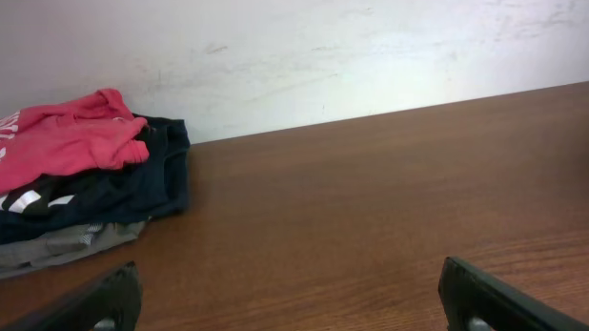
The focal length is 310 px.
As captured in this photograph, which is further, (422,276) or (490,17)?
(490,17)

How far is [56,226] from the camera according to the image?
34.4cm

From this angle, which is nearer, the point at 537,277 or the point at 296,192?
the point at 537,277

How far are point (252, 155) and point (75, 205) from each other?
0.884ft

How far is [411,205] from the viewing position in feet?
1.25

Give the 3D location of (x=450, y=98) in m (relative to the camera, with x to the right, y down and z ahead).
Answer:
(0.329, -0.141, 0.652)

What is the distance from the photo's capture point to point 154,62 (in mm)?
540

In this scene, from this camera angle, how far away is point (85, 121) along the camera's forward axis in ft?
1.54

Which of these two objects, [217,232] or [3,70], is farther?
[3,70]

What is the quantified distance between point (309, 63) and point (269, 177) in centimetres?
24.1

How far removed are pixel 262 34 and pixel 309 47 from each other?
87 millimetres

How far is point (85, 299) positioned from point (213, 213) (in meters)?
0.35

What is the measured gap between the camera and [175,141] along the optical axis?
48.3 centimetres

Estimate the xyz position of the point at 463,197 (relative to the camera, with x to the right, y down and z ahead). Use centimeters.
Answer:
(21.0, 4.0, 38.4)

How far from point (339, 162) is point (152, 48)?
37.5cm

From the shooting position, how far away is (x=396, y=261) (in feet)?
1.02

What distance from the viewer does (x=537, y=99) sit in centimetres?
62.1

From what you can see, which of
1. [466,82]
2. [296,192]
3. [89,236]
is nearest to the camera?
[89,236]

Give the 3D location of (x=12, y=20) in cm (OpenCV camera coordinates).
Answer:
(-44.5, -22.9, 48.3)

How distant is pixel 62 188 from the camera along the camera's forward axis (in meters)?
0.36

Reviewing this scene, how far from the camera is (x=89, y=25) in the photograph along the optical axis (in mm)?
500

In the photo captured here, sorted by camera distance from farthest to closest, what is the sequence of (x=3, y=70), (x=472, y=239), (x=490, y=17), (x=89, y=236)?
1. (x=490, y=17)
2. (x=3, y=70)
3. (x=89, y=236)
4. (x=472, y=239)

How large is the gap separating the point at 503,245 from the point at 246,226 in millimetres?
282
